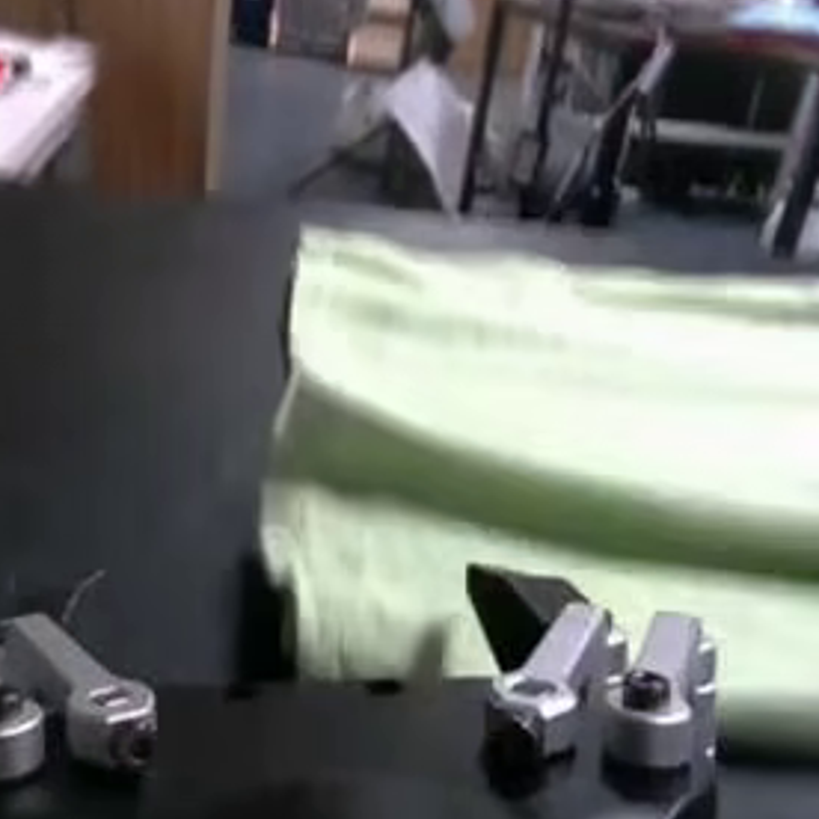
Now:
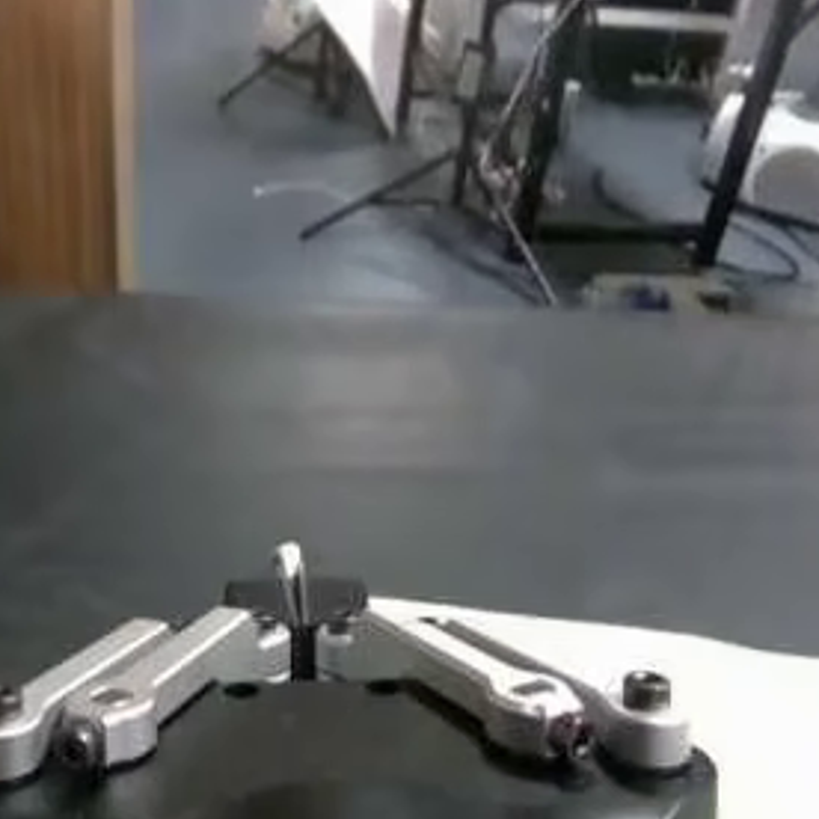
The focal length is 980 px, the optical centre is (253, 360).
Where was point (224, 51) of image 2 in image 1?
[296, 149]
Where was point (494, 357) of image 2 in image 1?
[493, 240]
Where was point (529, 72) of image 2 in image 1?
[581, 159]
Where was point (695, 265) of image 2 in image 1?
hidden
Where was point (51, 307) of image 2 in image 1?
[169, 193]
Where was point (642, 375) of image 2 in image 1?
[605, 256]
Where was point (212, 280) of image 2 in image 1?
hidden
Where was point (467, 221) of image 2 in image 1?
hidden
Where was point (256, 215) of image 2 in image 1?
hidden
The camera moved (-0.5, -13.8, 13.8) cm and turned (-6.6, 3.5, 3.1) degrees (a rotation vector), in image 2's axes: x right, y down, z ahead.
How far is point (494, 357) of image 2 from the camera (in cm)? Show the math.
In image 1: (493, 240)
Lens distortion: small
Corrected for the turn = (493, 240) rotated by (6.6, -3.5, -3.1) degrees = (425, 114)
Shift in y = 114 − 357 = -243 px
Pixels from centre = 114 − 360 = -246 px
Depth = (focal length × move down − pixels from centre × move ahead) / shift = (980 × (-13.8) − (-246) × 13.8) / (-243) = (-13524 − (-3394.8)) / (-243) = -10129.2 / (-243) = 41.7 cm
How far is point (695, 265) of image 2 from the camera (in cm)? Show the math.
In image 1: hidden, so can't triangulate
Depth by eye ≈ 240.0 cm
